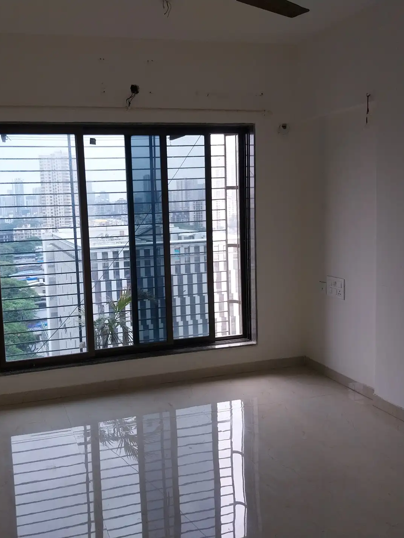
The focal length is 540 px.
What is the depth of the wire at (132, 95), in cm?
408.8
